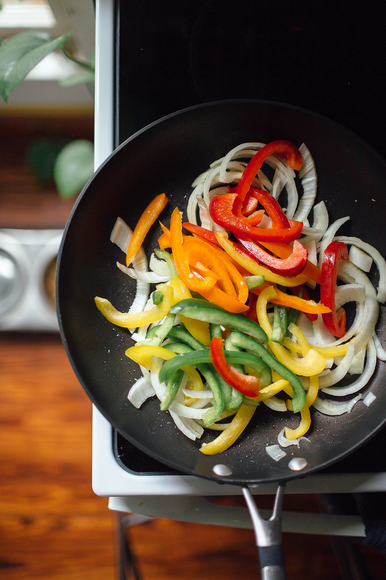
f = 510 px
Prompt: Depth of the green bell pepper strip at (206,360) from the viewer? No need to be exact. Tell me briefly.
Response: It's 41 centimeters away.

Prompt: how big is the red bell pepper strip at (328,288) lengthwise
No need to be exact. Tell me briefly.
Response: Around 8 centimeters, longest side.

Prompt: What length does the green bell pepper strip at (206,360) have? No need to be exact. Tell me briefly.
Response: I'd guess 11 centimeters.

Prompt: Q: distance between the green bell pepper strip at (206,360) and the red bell pepper strip at (328,288)? No need to be exact. Tell me briefly.
Response: ~12 centimeters

